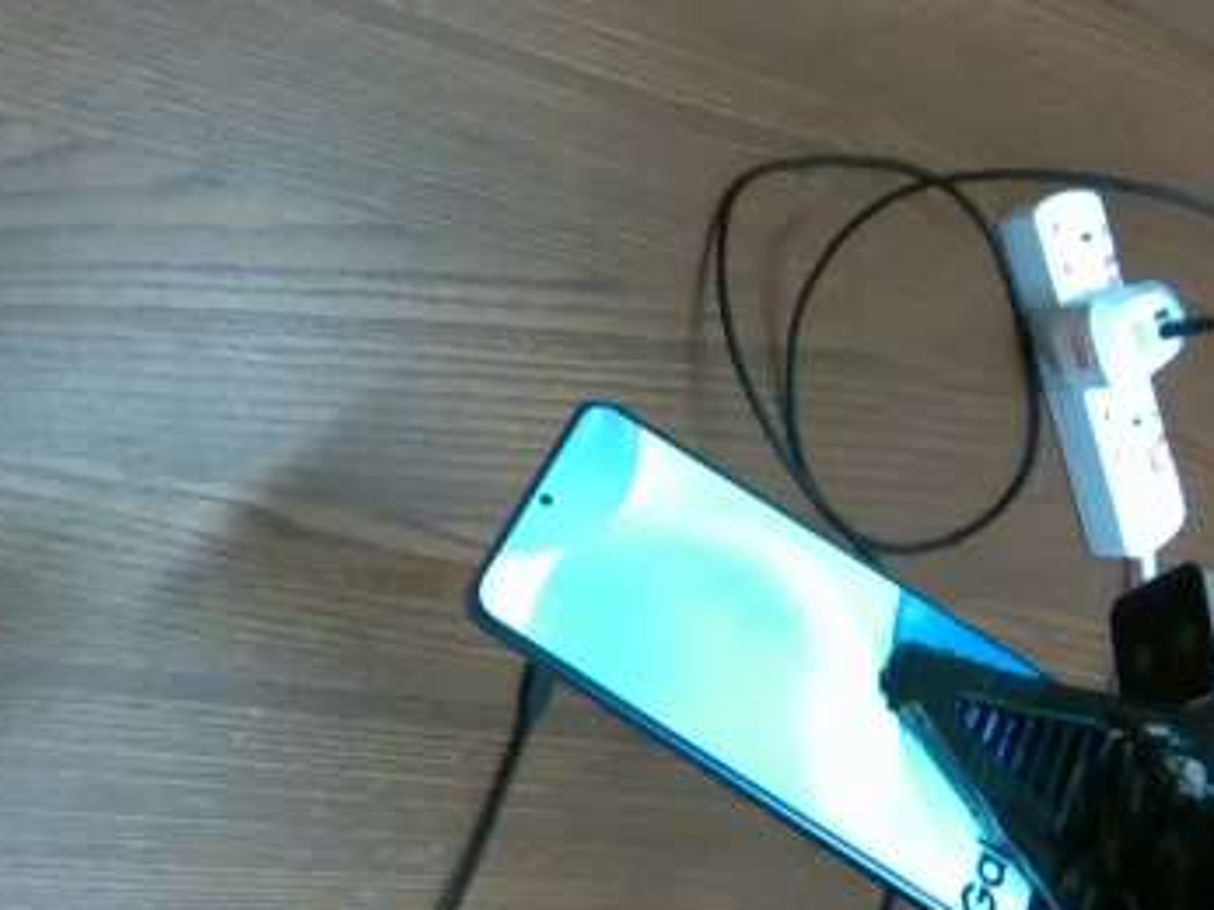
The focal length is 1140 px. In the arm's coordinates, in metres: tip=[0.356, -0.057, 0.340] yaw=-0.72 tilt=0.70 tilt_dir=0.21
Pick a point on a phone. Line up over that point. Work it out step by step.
Phone: pixel (655, 582)
Spot straight below the gripper: (16, 576)
Error right in the image ≈ 0.137 m
Error up in the image ≈ 0.006 m
Image right, in the arm's axes = (cos(yaw), sin(yaw)) = (cos(-0.72), sin(-0.72)) = (0.752, -0.659)
Image up, in the arm's axes = (-sin(yaw), cos(yaw)) = (0.659, 0.752)
Move = error right · image right + error up · image up = 0.137 · (0.752, -0.659) + 0.006 · (0.659, 0.752) = (0.107, -0.086) m
Goal = tip + move = (0.356, -0.057) + (0.107, -0.086) = (0.463, -0.143) m
Length of the move = √(0.107² + (-0.086)²) = 0.137 m
Lined up before moving (within 0.02 m)? 0.137 ≥ 0.02, so no
